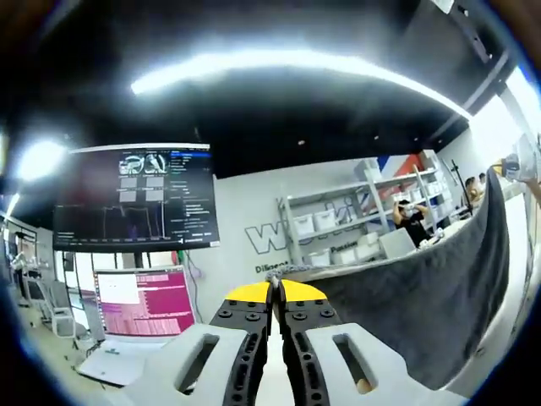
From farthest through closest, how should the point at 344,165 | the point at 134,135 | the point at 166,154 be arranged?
the point at 344,165, the point at 134,135, the point at 166,154

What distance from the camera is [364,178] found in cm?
289.2

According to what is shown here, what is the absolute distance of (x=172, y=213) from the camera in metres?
0.46

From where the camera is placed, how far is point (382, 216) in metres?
2.41

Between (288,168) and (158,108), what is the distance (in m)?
2.42

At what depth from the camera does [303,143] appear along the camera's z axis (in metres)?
2.75

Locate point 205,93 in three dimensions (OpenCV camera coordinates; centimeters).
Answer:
(-72.2, -116.0, 156.0)

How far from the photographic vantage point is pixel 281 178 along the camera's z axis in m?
3.21

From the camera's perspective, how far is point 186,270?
205.3 cm

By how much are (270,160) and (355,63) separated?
6.671 feet

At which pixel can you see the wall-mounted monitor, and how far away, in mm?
(136,197), 411 mm

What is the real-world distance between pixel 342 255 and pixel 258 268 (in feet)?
4.24

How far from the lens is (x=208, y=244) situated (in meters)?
0.48

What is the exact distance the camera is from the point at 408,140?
320.9cm

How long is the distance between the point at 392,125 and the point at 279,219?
2825 mm

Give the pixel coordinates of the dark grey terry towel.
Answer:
(423, 305)

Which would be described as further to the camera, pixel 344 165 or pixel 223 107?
pixel 344 165

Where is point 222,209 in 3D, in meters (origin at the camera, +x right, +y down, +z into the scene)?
(-0.832, 0.114, 2.861)

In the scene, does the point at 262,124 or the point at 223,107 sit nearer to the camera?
the point at 223,107
